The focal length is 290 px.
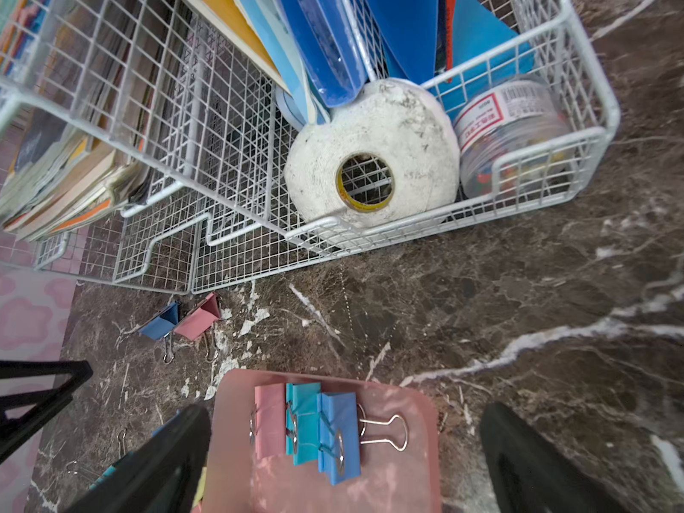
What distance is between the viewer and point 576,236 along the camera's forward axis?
0.179 m

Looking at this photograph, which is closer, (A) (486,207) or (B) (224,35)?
(B) (224,35)

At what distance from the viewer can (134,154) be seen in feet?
0.407

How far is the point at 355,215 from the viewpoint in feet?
0.707

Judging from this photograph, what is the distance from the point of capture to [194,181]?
0.147 meters

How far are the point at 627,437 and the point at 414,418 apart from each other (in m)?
0.112

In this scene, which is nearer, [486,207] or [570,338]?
[570,338]

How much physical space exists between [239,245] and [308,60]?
0.773 ft

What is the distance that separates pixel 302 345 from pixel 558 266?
20.4 centimetres

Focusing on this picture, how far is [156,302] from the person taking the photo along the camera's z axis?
0.415 meters

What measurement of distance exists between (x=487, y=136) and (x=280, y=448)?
25.5 cm

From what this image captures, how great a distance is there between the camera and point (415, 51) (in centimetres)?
20.8

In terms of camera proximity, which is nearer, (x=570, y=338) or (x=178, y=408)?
(x=570, y=338)

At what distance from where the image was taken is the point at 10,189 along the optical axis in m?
0.221

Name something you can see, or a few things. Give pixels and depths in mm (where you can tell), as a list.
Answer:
- blue binder clip (307, 421): 217 mm
- tape roll (371, 151): 185 mm
- clear jar (507, 125)

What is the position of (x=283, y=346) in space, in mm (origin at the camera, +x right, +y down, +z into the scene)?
(-56, 80, 275)

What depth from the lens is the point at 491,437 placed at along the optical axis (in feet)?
0.295

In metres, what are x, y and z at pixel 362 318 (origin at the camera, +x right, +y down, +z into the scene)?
(0.017, 0.049, 0.240)
